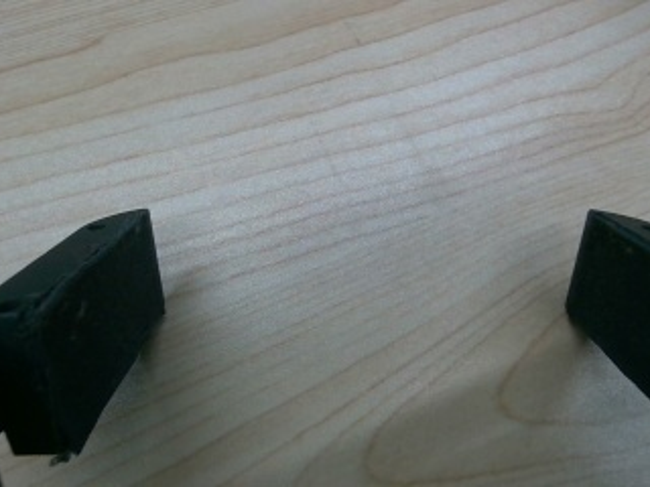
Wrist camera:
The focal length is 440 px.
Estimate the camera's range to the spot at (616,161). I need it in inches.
4.3 inches
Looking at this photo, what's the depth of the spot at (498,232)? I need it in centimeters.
10.2 centimeters
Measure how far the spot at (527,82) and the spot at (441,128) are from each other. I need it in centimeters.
3.0 centimeters
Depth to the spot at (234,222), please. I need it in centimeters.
10.3 centimeters
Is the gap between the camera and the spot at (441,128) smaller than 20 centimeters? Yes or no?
yes
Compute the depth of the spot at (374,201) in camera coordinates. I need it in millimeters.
105 millimeters
